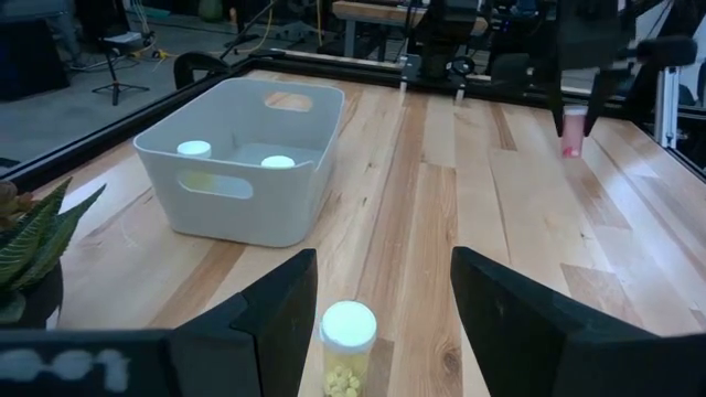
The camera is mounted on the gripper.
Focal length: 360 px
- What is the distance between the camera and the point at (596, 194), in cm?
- 42.6 cm
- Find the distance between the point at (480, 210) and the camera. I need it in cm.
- 38.0 cm
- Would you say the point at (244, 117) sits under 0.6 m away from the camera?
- yes
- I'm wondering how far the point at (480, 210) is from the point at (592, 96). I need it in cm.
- 19.5 cm
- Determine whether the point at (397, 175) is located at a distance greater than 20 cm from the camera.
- yes
